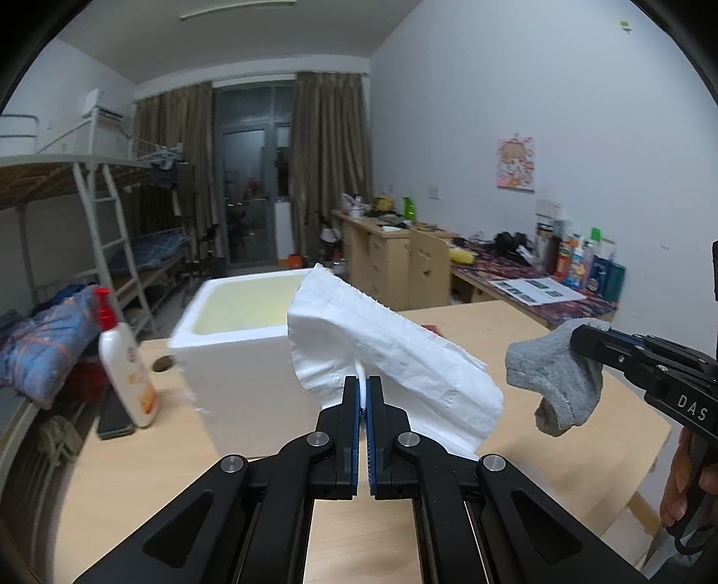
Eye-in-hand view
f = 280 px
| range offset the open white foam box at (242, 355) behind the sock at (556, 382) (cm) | 6.4 |
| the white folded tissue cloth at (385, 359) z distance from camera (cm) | 12.1 |
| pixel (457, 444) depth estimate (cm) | 12.2 |
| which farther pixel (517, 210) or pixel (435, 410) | pixel (517, 210) |
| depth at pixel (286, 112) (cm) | 292.4 |
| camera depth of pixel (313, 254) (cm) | 320.6 |
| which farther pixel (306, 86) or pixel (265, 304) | pixel (306, 86) |
